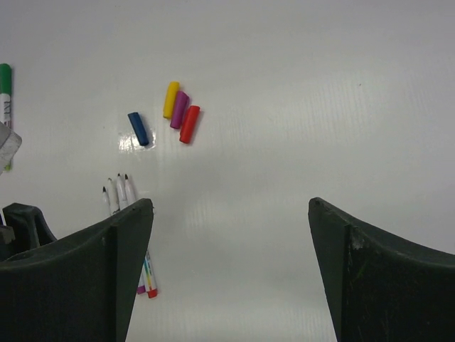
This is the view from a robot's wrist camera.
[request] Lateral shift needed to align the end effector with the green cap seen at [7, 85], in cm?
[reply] 29.6 left
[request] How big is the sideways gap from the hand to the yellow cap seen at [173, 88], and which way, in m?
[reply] 0.065 left
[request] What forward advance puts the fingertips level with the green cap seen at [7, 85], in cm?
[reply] 23.9
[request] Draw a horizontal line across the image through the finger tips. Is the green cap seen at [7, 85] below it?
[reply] no
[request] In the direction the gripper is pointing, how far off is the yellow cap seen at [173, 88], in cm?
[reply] 19.0
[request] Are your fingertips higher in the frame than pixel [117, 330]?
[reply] yes
